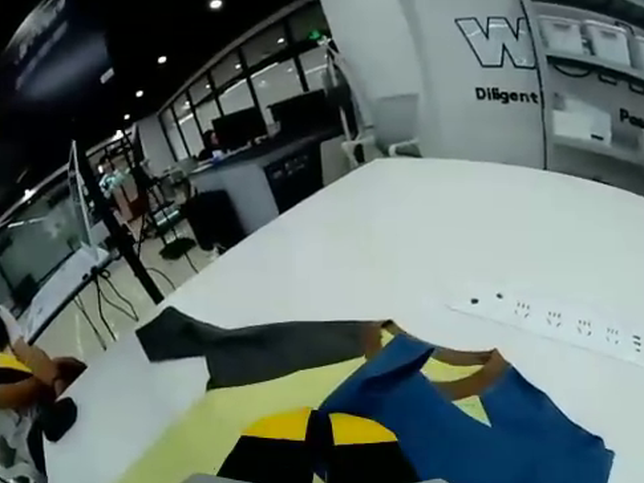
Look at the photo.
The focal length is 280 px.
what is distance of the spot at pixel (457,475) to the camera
0.117m

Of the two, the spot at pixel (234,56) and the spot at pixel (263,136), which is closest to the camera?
the spot at pixel (263,136)

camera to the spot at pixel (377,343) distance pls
0.263m

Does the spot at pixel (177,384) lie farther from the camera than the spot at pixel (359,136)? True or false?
false

